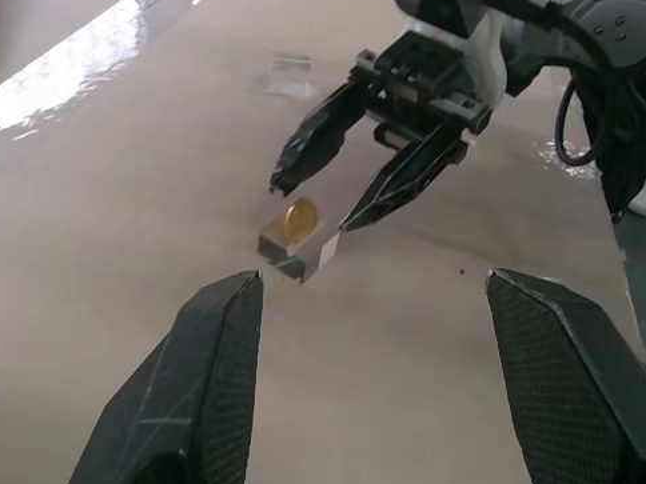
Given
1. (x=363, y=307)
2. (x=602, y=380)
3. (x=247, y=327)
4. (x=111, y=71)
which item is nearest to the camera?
(x=602, y=380)

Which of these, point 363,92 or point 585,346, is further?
point 363,92

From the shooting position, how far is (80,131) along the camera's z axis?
32.1 cm

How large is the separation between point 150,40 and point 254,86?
98mm

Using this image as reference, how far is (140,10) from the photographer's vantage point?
0.44m

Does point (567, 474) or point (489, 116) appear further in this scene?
point (489, 116)

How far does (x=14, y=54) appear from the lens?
366 mm

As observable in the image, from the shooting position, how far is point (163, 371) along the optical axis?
2.64 inches

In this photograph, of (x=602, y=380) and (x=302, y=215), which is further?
(x=302, y=215)

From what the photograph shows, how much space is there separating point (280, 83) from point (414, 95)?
14.9cm

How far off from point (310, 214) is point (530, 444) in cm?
20.3

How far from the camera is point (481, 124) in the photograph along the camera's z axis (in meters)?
0.27

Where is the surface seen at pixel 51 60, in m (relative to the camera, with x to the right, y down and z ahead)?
(-0.189, -0.127, 0.368)

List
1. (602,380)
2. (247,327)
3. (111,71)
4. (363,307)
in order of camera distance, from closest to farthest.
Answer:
1. (602,380)
2. (247,327)
3. (363,307)
4. (111,71)

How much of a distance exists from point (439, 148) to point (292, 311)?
0.354 feet

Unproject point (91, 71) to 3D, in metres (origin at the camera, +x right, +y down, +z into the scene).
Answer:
(-0.161, -0.119, 0.368)

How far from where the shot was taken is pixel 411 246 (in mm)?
298

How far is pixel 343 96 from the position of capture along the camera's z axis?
0.911ft

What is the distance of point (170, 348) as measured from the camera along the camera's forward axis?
7.1 cm

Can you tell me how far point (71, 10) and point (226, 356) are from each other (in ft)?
1.47

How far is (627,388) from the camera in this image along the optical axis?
62mm

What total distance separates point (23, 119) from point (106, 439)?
0.32 metres

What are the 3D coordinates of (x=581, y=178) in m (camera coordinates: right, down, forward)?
(0.180, -0.045, 0.365)
